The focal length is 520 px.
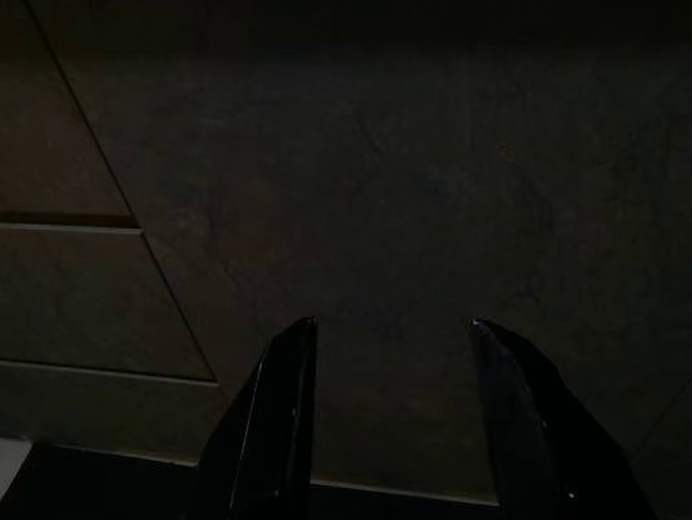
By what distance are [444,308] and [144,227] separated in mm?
257

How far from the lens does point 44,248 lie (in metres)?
0.474

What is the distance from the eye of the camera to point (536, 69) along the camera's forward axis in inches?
10.99

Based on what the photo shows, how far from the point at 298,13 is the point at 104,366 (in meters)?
0.497

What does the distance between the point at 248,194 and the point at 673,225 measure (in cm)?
28.9

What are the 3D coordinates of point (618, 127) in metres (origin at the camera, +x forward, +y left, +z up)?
(0.293, -0.155, 0.076)

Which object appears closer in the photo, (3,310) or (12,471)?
(3,310)

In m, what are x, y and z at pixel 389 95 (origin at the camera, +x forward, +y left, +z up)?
(0.307, -0.026, 0.097)

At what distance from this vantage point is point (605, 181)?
31.9cm

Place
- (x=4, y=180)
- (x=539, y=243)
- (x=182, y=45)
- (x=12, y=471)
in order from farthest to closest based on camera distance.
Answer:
(x=12, y=471) > (x=4, y=180) > (x=539, y=243) > (x=182, y=45)

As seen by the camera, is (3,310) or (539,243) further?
(3,310)

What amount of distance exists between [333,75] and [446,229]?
0.134 m

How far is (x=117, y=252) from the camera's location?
1.506ft

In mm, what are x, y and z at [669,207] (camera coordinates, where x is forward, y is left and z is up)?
(323, -204, 33)

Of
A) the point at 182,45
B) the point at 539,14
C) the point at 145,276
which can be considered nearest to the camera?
the point at 539,14

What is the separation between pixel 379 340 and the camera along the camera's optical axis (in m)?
0.475

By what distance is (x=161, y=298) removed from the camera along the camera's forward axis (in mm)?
494

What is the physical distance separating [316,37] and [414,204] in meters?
0.127

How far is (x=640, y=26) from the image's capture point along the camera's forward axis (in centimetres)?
25.5

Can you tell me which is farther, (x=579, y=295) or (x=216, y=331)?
(x=216, y=331)

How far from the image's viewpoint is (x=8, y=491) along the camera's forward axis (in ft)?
2.765

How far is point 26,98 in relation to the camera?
35.8 centimetres

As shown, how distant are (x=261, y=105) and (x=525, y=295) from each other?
240 millimetres
